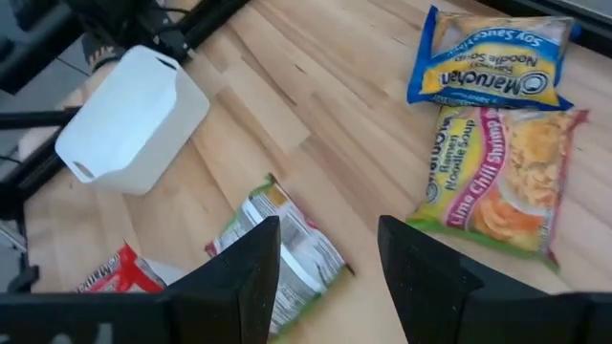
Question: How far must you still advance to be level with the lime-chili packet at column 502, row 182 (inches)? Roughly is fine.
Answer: Along the gripper's pointing direction, the lime-chili packet at column 502, row 182 lies ahead of the fingertips by 5 inches.

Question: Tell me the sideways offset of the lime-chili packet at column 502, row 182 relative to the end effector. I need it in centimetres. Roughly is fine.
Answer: For the fingers to line up with the lime-chili packet at column 502, row 182, the hand should shift 15 centimetres to the right.

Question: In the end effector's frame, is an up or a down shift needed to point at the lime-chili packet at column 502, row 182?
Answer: In gripper coordinates, the vertical direction toward the lime-chili packet at column 502, row 182 is down.

